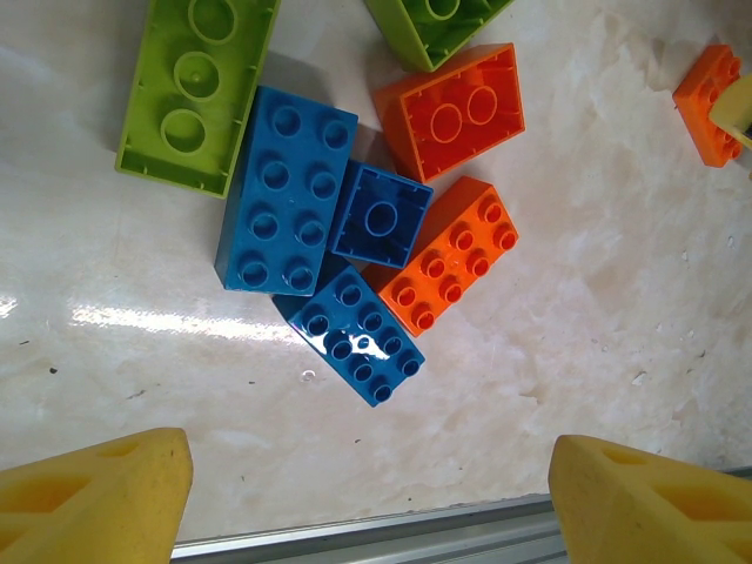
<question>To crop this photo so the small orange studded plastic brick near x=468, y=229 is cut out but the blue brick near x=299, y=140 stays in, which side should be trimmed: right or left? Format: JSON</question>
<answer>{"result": "right"}</answer>
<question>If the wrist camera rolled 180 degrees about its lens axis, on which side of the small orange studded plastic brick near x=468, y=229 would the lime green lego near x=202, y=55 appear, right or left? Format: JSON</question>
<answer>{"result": "right"}</answer>
